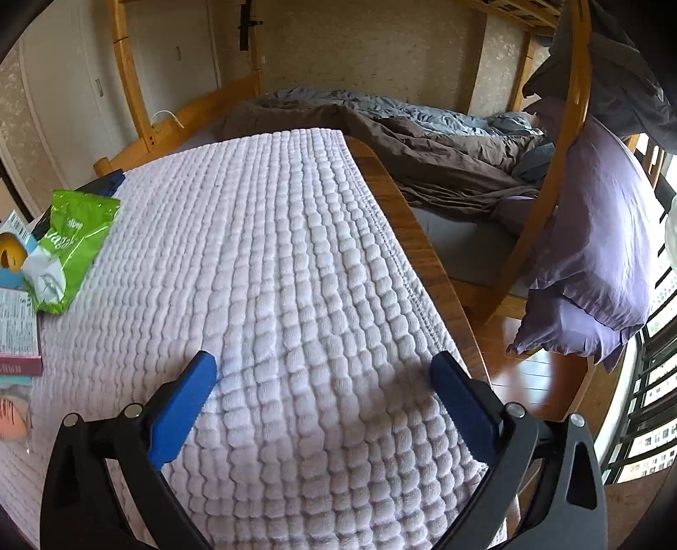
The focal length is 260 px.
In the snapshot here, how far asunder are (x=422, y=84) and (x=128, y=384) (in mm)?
2306

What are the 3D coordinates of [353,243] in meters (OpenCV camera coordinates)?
(0.009, -0.018, 0.155)

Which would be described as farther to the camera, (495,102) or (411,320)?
(495,102)

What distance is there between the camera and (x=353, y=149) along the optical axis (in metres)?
0.237

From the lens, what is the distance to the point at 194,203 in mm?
180

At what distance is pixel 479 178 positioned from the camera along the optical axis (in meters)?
0.813

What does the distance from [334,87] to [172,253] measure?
224.4 cm

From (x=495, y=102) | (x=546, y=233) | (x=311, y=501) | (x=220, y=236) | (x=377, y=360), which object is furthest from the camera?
(x=495, y=102)

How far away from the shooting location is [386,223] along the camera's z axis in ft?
0.554

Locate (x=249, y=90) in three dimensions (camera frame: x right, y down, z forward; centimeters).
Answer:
(-66.6, -144.9, 158.3)

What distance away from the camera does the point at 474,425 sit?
6.8 cm

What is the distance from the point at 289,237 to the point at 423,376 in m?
0.108

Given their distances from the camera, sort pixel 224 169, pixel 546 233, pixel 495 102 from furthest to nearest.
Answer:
pixel 495 102 → pixel 546 233 → pixel 224 169

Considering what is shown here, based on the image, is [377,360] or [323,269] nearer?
[377,360]

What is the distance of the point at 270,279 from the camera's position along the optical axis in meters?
0.137

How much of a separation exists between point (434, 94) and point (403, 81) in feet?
0.882

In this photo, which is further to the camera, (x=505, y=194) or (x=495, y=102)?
(x=495, y=102)

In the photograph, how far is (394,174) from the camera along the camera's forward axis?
888 mm

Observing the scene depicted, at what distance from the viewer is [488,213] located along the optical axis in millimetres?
784

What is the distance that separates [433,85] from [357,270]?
2.204 meters

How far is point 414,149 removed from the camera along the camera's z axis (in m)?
0.892

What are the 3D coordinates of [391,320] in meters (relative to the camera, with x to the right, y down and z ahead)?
(0.026, 0.022, 0.126)

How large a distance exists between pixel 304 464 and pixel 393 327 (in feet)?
0.244
